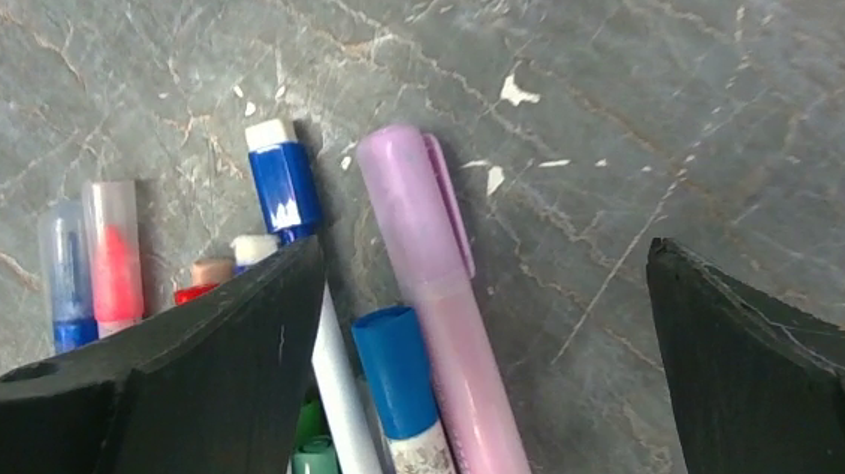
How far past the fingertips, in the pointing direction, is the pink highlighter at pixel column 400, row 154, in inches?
1 inch
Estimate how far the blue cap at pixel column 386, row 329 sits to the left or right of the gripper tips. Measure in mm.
left: 25 millimeters
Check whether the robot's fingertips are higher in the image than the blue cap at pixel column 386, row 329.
yes
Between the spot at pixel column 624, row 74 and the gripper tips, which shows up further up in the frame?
the spot at pixel column 624, row 74
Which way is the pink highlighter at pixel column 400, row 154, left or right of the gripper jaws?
left
